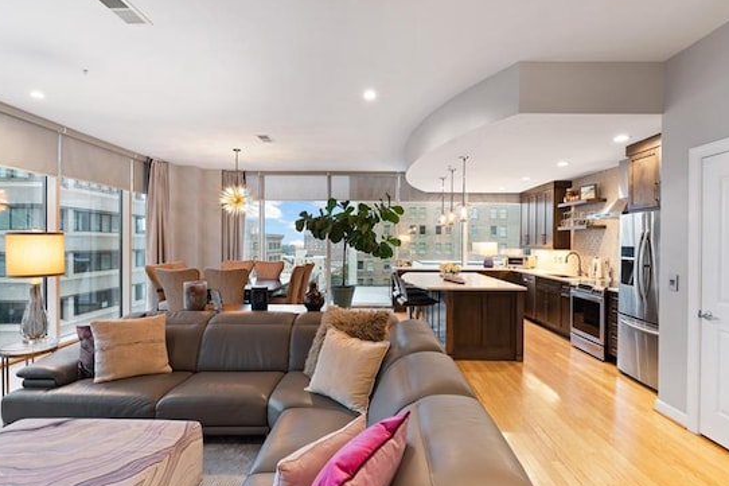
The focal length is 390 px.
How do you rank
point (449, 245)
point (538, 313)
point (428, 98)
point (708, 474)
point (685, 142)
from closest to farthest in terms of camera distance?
point (708, 474) → point (685, 142) → point (428, 98) → point (538, 313) → point (449, 245)

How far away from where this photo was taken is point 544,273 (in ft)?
21.4

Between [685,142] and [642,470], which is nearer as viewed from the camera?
[642,470]

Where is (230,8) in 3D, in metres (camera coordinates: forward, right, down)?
(2.55, -0.86, -1.50)

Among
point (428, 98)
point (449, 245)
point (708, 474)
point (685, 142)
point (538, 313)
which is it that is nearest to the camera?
point (708, 474)

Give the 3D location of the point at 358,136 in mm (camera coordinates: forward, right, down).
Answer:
(5552, -80, -1496)

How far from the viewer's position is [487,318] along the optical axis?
479 cm

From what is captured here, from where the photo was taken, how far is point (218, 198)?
8.12 meters

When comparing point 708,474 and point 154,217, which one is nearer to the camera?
point 708,474

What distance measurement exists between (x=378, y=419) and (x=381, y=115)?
359 cm

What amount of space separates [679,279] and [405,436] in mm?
3053

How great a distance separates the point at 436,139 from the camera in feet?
14.3

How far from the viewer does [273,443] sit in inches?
75.4

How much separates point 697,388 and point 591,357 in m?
1.96

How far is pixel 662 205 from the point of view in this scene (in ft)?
11.0

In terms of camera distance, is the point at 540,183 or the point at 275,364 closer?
the point at 275,364

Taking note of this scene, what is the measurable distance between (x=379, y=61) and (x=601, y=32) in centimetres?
163

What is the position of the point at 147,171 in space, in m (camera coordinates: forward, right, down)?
(7.06, -3.88, -1.27)

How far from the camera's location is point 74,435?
2.00 m

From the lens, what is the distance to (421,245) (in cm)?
847

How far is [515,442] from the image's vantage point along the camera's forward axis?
2.79m

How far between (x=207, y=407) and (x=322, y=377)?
0.79 meters

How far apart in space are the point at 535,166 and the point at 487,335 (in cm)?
244
